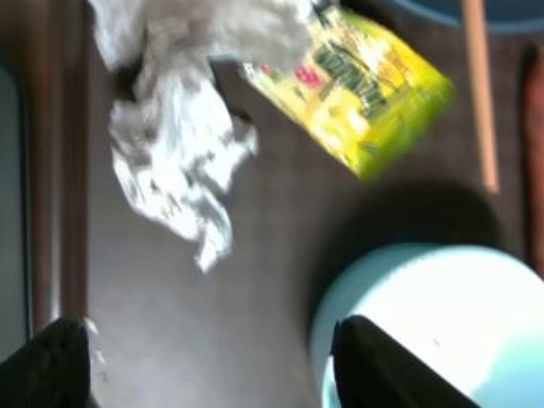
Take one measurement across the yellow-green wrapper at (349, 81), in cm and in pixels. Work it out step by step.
Real size ~ 5.3 cm
Edges: (306, 131), (392, 33)
Size in the image = sqrt((392 - 306)**2 + (131 - 33)**2) = 130 px
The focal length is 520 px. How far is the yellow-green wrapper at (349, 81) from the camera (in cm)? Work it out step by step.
Depth = focal length * real size / size in the image = 520 * 5.3 / 130 = 21.2 cm
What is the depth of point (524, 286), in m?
0.23
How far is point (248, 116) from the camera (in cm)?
23.9
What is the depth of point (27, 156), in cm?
22.3
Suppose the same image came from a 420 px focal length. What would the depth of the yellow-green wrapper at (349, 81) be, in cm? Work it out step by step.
Depth = focal length * real size / size in the image = 420 * 5.3 / 130 = 17.1 cm
